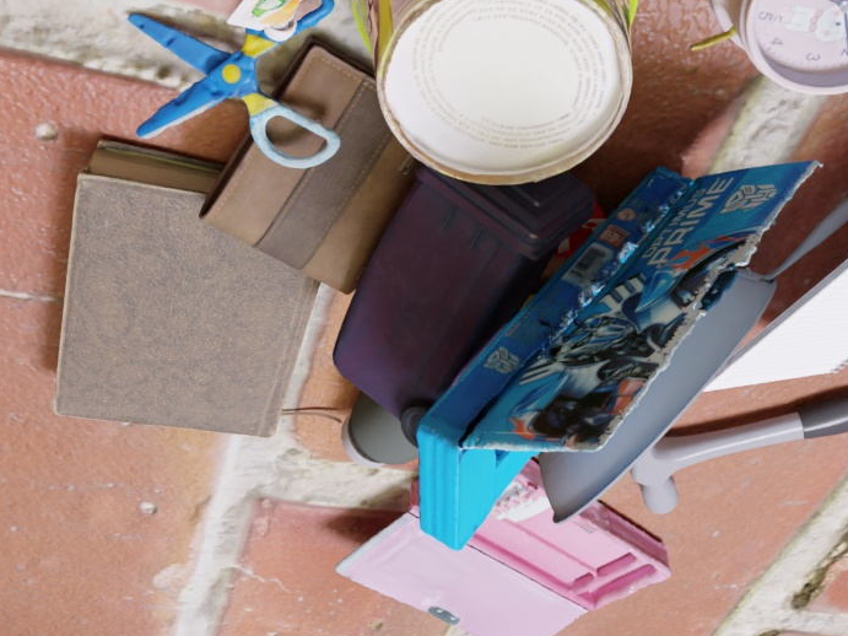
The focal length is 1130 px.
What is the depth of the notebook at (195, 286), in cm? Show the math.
Edge pixels: (202, 158), (174, 427)
True span ≈ 16.9 cm
Apparent span = √((202 - 174)² + (427 - 158)²) = 270 px
Distance from the camera = focal length × true span / apparent span = 1130 × 16.9 / 270 = 70.7 cm
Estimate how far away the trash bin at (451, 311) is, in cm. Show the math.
Edge pixels: (571, 174), (392, 415)
True span ≈ 17.0 cm
Apparent span = √((571 - 392)² + (415 - 174)²) = 300 px
Distance from the camera = focal length × true span / apparent span = 1130 × 17.0 / 300 = 64.0 cm
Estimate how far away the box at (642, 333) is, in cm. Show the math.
Edge pixels: (798, 161), (448, 547)
True span ≈ 27.4 cm
Apparent span = √((798 - 448)² + (547 - 161)²) = 521 px
Distance from the camera = focal length × true span / apparent span = 1130 × 27.4 / 521 = 59.4 cm
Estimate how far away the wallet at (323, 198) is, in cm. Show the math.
Edge pixels: (369, 75), (271, 257)
True span ≈ 11.4 cm
Apparent span = √((369 - 271)² + (257 - 75)²) = 207 px
Distance from the camera = focal length × true span / apparent span = 1130 × 11.4 / 207 = 62.2 cm
